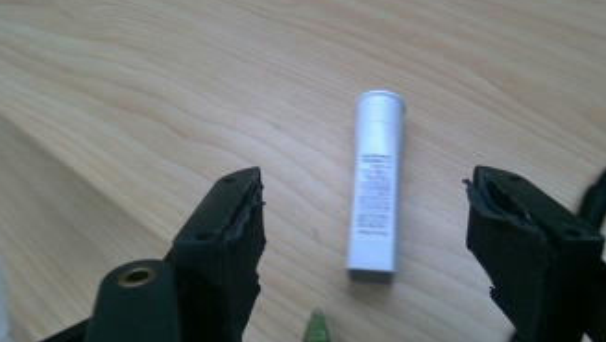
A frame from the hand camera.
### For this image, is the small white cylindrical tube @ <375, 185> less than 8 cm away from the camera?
Nope.

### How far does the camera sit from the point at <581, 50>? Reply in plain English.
22.6 cm, roughly.

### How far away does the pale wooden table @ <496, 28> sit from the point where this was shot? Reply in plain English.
24.5 cm.

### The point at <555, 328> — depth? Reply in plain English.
7.0 cm.

